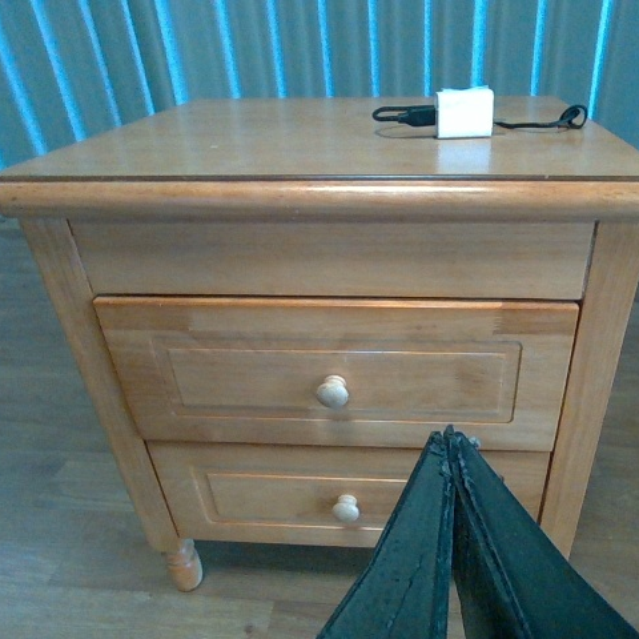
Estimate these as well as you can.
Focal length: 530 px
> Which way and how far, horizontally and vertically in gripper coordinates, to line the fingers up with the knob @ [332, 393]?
Left by 5.5 centimeters; down by 18.4 centimeters.
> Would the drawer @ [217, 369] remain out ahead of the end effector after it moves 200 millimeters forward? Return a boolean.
True
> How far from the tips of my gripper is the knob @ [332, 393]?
32.2 centimeters.
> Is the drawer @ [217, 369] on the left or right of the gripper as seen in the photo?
Left.
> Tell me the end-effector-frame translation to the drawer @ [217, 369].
Left by 15.2 centimeters; down by 18.0 centimeters; forward by 28.4 centimeters.
